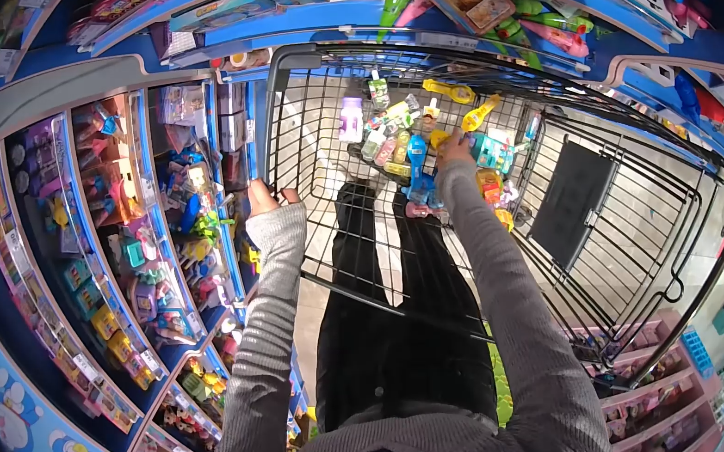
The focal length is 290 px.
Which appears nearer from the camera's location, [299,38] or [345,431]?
[345,431]

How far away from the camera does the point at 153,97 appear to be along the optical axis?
563 mm

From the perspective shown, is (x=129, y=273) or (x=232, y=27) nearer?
(x=232, y=27)

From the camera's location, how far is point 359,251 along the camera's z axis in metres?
1.140

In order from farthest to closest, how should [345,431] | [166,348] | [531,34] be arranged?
[166,348], [531,34], [345,431]

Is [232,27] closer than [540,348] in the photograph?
No

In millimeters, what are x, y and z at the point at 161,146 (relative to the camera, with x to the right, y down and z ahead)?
(-622, -241, 695)

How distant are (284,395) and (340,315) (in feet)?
0.854

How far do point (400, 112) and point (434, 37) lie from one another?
24.4 cm

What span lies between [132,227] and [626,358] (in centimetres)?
238.2

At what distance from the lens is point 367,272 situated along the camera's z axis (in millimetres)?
1101

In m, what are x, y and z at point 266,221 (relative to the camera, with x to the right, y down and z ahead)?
(-0.138, -0.007, 0.397)

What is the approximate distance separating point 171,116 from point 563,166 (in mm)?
1024

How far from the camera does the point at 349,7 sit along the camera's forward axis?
0.377 meters

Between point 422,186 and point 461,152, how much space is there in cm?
15.0

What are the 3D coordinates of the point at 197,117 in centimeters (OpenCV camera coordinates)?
(-50.2, -32.5, 71.5)

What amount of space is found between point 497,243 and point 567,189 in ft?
0.999

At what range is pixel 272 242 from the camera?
16.07 inches

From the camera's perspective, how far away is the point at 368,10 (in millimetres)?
374

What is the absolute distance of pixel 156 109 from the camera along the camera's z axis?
0.592m

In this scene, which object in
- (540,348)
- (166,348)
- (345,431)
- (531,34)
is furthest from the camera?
(166,348)

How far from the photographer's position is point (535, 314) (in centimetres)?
26.8

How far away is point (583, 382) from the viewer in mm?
172
